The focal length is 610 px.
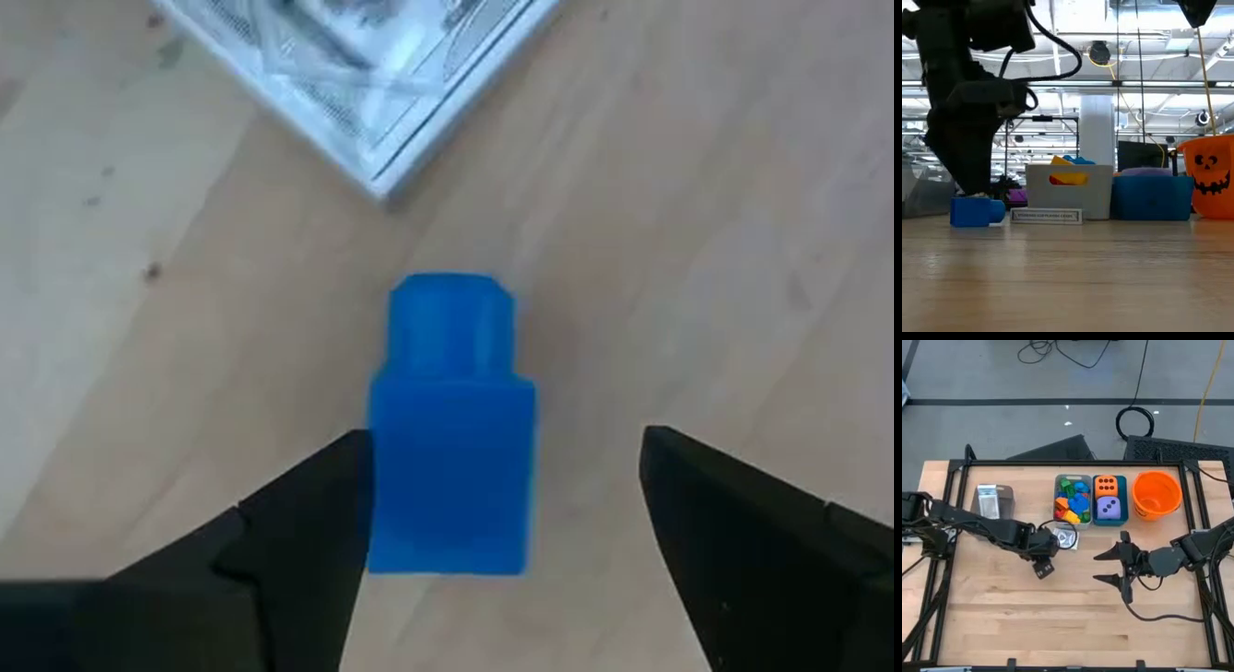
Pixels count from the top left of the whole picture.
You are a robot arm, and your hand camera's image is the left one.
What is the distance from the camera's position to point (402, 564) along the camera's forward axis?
11.4 centimetres

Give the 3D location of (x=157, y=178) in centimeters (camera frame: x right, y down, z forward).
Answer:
(-6.6, -3.6, 13.7)

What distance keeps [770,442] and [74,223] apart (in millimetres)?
174

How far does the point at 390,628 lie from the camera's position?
0.147 metres

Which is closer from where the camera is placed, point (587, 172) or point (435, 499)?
point (435, 499)

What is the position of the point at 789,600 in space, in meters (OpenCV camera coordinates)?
(0.038, 0.030, 0.067)

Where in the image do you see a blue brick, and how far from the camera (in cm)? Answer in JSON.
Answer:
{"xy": [451, 439], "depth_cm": 11.3}

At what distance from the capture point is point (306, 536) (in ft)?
0.233

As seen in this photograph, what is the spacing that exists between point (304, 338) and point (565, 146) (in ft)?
0.249

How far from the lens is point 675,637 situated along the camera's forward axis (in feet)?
0.499

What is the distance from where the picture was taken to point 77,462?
140 mm

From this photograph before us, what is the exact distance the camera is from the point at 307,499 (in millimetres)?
76

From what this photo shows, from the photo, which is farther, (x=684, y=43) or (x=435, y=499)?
(x=684, y=43)

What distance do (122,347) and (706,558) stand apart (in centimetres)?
12.8

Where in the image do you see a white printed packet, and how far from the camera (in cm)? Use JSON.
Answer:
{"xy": [369, 74], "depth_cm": 12.0}

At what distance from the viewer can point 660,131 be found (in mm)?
143

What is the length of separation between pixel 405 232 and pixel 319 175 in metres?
0.023

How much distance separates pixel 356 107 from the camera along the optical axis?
0.121 m
